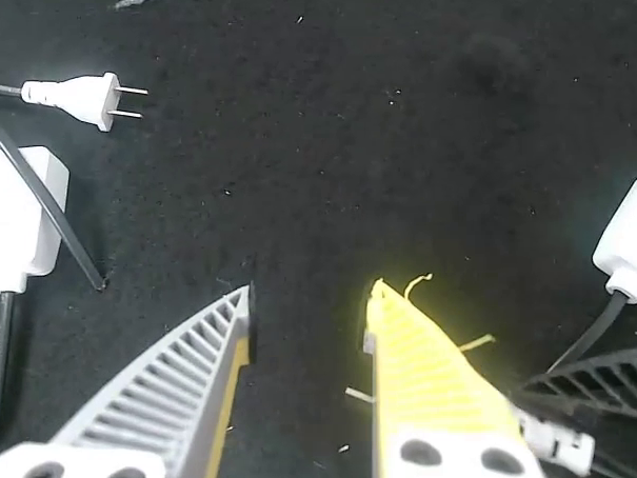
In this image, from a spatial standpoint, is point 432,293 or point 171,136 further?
point 171,136

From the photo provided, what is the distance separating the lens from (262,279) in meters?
0.19

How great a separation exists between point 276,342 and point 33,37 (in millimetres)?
191

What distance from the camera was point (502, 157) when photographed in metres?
0.21

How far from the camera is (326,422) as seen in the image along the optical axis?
16.9 cm

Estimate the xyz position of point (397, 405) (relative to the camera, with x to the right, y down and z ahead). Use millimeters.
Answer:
(14, 30, 88)

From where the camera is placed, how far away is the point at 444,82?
0.732 feet

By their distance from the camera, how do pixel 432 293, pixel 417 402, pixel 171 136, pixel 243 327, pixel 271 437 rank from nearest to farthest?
1. pixel 417 402
2. pixel 243 327
3. pixel 271 437
4. pixel 432 293
5. pixel 171 136

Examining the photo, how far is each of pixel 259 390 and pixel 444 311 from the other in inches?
2.95

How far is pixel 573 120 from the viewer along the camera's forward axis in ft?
0.71

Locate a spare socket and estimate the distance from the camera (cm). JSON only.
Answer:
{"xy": [13, 212], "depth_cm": 17.1}

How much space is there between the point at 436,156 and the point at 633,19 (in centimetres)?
13.2

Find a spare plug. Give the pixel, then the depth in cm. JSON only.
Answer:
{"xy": [81, 95], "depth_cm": 20.0}

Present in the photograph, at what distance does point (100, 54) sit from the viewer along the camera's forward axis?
8.84 inches

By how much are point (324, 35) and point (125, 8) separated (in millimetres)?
101

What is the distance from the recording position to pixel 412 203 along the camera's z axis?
0.656ft

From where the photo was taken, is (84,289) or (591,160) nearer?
(84,289)

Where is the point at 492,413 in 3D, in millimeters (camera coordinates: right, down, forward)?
(29, 29, 81)

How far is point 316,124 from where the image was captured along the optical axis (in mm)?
213
